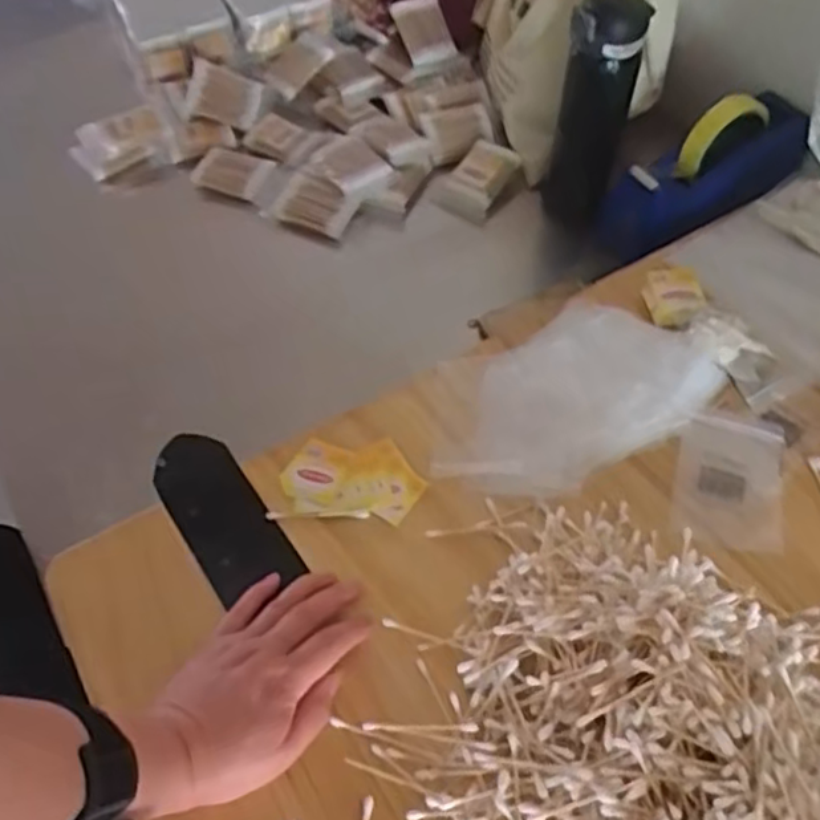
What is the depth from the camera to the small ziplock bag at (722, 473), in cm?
58.5
